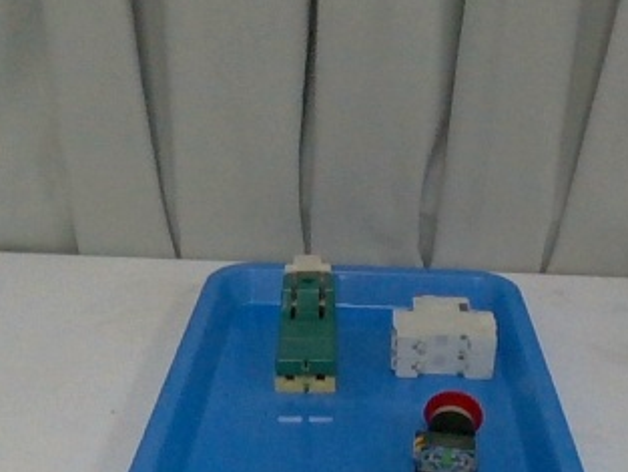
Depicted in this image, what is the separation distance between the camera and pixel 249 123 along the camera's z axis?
70.5cm

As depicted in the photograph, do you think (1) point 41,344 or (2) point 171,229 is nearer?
(1) point 41,344

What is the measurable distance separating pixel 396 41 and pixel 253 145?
0.493 feet

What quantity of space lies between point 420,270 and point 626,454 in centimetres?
24.5

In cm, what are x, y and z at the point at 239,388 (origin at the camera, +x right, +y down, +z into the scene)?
(-5.4, 11.2, 58.1)

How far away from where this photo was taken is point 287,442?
524 millimetres

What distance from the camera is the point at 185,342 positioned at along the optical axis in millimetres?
582

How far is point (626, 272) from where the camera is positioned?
0.755 m

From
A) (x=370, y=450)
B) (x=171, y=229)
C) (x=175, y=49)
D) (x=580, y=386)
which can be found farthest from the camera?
(x=171, y=229)

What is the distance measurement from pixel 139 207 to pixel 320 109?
7.59 inches

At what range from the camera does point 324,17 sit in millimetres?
656

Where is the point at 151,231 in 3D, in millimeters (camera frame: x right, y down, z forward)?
(-151, -2, 764)

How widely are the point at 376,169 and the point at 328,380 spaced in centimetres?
22.3

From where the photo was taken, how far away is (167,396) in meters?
0.519

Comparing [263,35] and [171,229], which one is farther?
[171,229]

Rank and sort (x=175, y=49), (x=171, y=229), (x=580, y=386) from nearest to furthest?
(x=580, y=386), (x=175, y=49), (x=171, y=229)

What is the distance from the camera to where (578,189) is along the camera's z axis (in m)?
0.714

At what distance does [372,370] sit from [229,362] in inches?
4.30

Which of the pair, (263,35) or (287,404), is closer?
(287,404)

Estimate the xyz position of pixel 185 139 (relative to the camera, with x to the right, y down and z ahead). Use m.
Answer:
(-0.111, -0.081, 0.716)

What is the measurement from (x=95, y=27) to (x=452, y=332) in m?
0.374

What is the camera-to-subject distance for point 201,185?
0.736 meters

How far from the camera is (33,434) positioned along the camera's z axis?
0.537 metres
